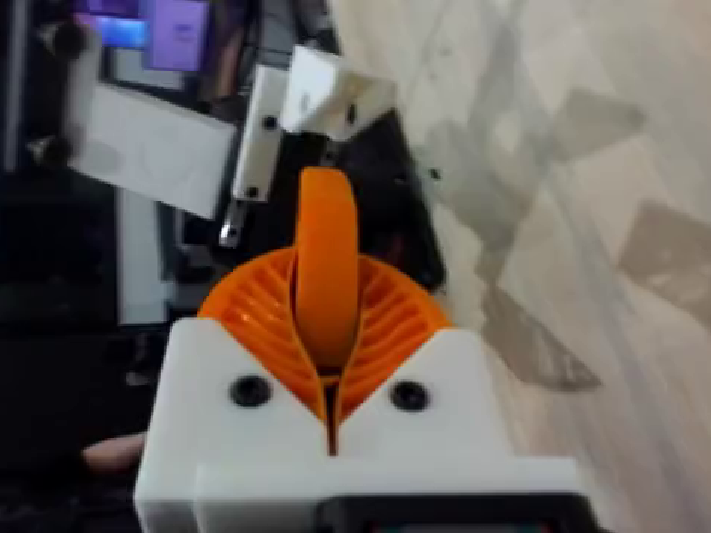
How far from the camera would you say pixel (587, 458) is, in centimeters? Format: JSON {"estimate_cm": 33.4}
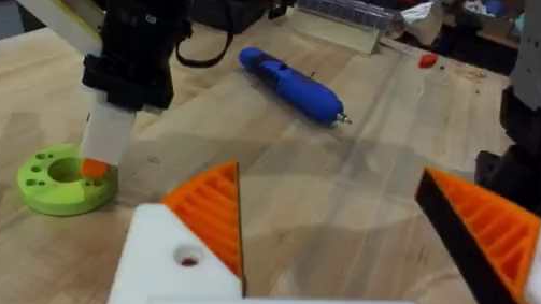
How far from the camera would you say pixel (171, 175) is, in centimeters? Format: JSON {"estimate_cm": 41.1}
